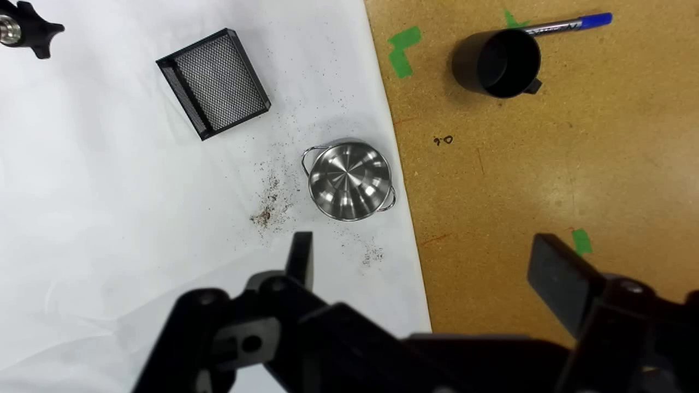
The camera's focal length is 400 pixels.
How far is it from the white cloth at pixel (164,191) over to the silvery pot at pixel (349,180), in centimetres? 28.5
I'd like to know the width of the silvery pot at pixel (349,180). I need it in centimetres. 12.8
